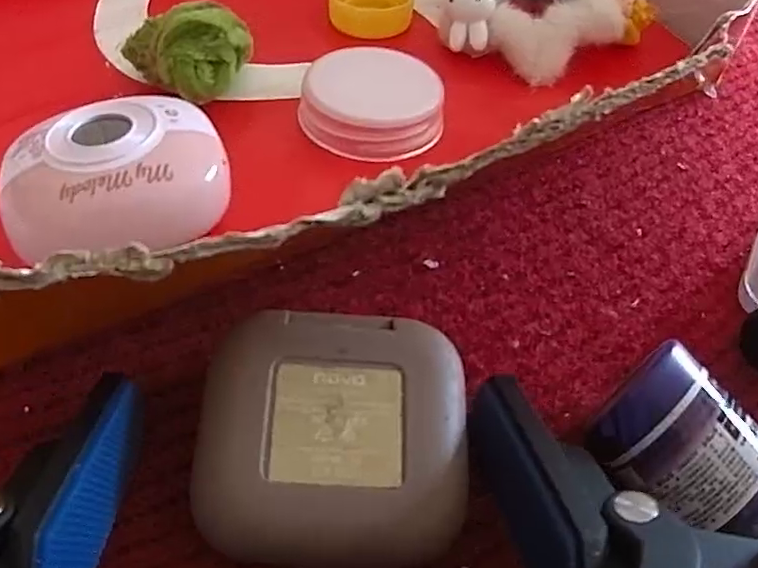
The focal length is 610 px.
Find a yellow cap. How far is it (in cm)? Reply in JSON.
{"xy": [370, 6], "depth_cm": 21.1}
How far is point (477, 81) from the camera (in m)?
0.18
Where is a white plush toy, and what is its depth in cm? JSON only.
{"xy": [470, 2], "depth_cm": 17.9}
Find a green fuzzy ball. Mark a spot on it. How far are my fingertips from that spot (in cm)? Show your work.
Where the fingertips would meet: pixel (307, 389), depth ≈ 13.1 cm
Green fuzzy ball: pixel (193, 51), depth ≈ 15.8 cm
Forward = object depth − fingertip depth = 15.8 − 13.1 = 2.7 cm
Right of the fingertips ≈ -3.1 cm
Down from the fingertips ≈ -8.2 cm
Total distance = √(forward² + right² + down²) = √(2.7² + (-3.1)² + (-8.2)²) = 9.2 cm
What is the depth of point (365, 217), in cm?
9.9
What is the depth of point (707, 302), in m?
0.14
